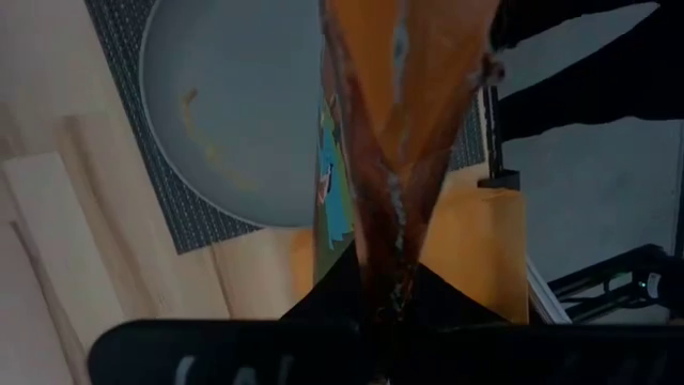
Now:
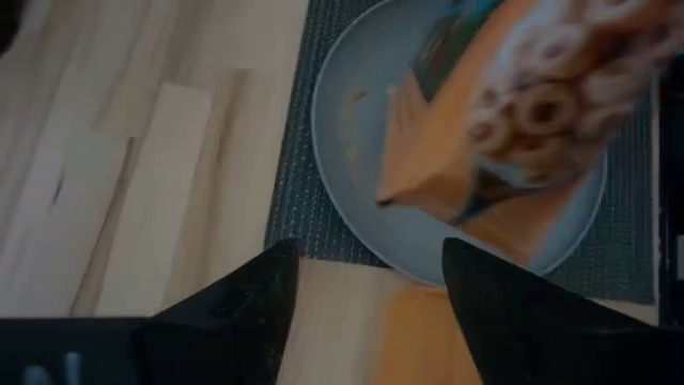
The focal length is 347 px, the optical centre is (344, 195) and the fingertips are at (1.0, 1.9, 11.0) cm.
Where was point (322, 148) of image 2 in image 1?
[181, 160]
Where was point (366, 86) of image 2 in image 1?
[193, 84]
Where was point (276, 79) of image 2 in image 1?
[105, 111]
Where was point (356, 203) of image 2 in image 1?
[233, 195]
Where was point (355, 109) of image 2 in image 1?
[193, 109]
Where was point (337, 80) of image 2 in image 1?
[162, 91]
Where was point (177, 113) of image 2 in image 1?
[37, 183]
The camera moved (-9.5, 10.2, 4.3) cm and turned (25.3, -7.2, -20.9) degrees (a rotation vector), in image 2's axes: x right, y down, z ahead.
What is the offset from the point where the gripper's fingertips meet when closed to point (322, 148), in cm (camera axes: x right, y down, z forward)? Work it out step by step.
In image 1: (181, 160)
Lens distortion: small
With the camera's turn undone = (181, 160) rotated by (-25.3, 7.2, 20.9) degrees = (223, 264)
Shift in y = 264 - 148 = 116 px
Pixels from centre = 264 - 195 = 69 px
Depth = (focal length * move down - pixels from centre * move ahead) / shift = (347 * 10.2 - 69 * 4.3) / 116 = (3539.4 - 296.7) / 116 = 3242.7 / 116 = 28.0 cm
Right of the camera = (x - centre x) * depth / focal length = (322 - 344) * 28.0 / 347 = -1.8 cm
Down from the camera = (y - centre y) * depth / focal length = (148 - 195) * 28.0 / 347 = -3.8 cm
From the fingertips = (right, down, depth) - fingertips = (-1.8, -3.8, 28.0) - (1.0, 1.9, 11.0) = (-2.8, -5.7, 17.0) cm
Between the fingers? no
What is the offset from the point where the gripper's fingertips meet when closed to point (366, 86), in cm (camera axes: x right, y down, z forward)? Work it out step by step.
In image 1: (193, 84)
Lens distortion: small
With the camera's turn undone = (193, 84) rotated by (-25.3, 7.2, 20.9) degrees = (267, 205)
Shift in y = 205 - 86 = 119 px
Pixels from centre = 205 - 195 = 10 px
Depth = (focal length * move down - pixels from centre * move ahead) / shift = (347 * 10.2 - 10 * 4.3) / 119 = (3539.4 - 43) / 119 = 3496.4 / 119 = 29.4 cm
Right of the camera = (x - centre x) * depth / focal length = (366 - 344) * 29.4 / 347 = 1.9 cm
Down from the camera = (y - centre y) * depth / focal length = (86 - 195) * 29.4 / 347 = -9.2 cm
From the fingertips = (right, down, depth) - fingertips = (1.9, -9.2, 29.4) - (1.0, 1.9, 11.0) = (0.9, -11.1, 18.4) cm
Between the fingers? no
